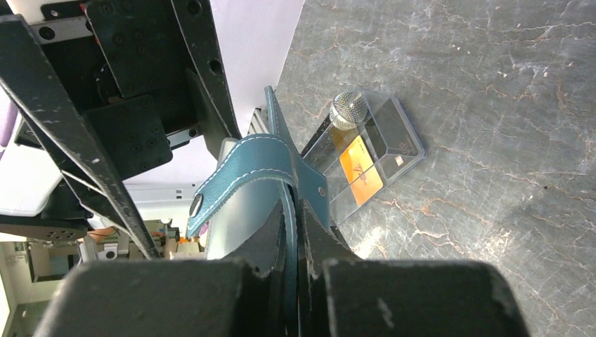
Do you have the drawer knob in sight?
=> No.
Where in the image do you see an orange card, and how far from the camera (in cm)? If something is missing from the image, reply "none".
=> (360, 167), 43 centimeters
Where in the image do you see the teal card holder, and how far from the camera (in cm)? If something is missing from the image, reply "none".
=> (263, 164), 10 centimeters
